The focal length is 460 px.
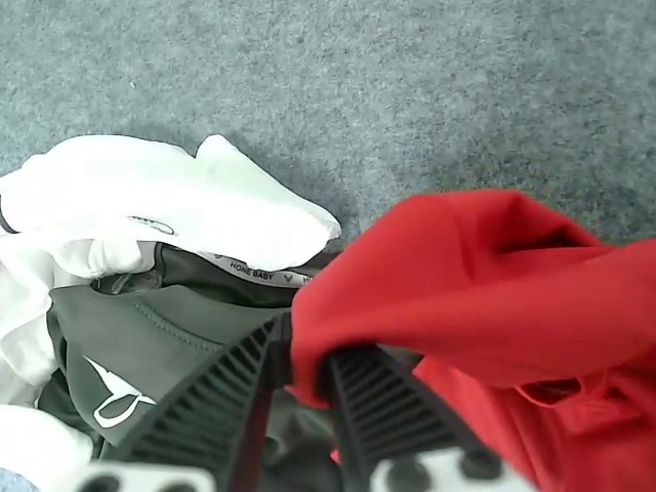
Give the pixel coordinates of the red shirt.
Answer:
(493,287)

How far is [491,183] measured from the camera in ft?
0.79

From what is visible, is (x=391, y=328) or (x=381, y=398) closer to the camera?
(x=381, y=398)

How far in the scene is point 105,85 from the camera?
31.7cm

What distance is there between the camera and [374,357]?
4.43 inches

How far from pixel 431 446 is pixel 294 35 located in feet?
0.85

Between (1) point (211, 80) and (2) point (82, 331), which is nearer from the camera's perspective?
(2) point (82, 331)

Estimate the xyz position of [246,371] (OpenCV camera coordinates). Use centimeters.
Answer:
(-1.8, 2.8, 10.5)

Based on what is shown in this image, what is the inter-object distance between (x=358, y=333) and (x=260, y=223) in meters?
0.11

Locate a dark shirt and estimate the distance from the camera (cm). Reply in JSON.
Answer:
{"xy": [133, 328], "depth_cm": 21.5}

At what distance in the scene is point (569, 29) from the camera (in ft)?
0.78

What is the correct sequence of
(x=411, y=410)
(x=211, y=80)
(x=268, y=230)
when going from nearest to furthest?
(x=411, y=410), (x=268, y=230), (x=211, y=80)

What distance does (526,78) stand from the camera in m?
0.24

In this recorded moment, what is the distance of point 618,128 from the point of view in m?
0.23

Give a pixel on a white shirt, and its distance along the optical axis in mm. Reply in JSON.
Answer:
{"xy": [155, 204], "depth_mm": 202}

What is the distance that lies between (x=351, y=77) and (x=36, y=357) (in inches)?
9.45

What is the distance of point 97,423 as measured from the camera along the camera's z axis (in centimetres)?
22.6

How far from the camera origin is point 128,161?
0.22 meters

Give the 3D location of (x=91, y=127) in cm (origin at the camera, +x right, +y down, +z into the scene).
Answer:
(-16.0, -8.1, 31.6)

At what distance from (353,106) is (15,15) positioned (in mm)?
283
